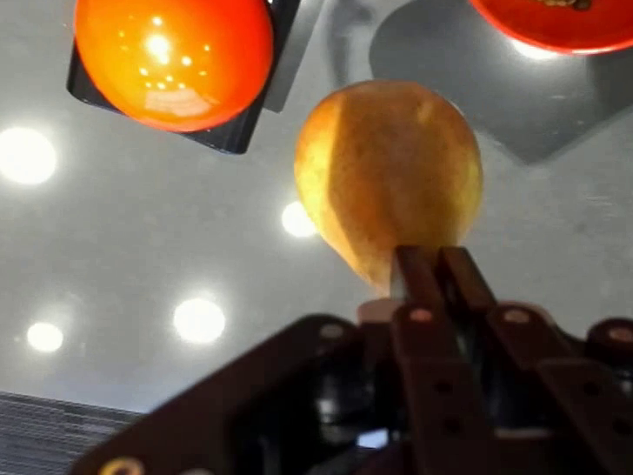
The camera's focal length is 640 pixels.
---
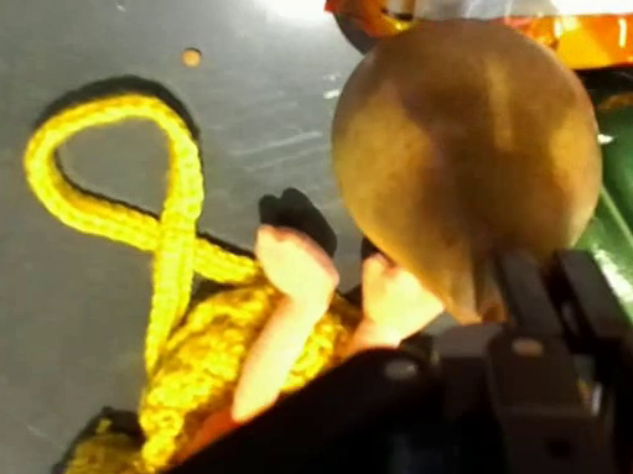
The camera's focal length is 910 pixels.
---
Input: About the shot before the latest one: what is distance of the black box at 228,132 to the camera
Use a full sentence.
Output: The black box at 228,132 appears at a camera distance of 0.322 metres.
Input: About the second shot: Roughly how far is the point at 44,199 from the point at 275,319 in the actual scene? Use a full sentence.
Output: The vector from the point at 44,199 to the point at 275,319 has a length of 0.094 metres.
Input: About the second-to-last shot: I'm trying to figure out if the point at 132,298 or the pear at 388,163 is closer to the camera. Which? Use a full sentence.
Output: Of the point at 132,298 and the pear at 388,163, nearest the camera position is the pear at 388,163.
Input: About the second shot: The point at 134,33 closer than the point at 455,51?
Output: Nope.
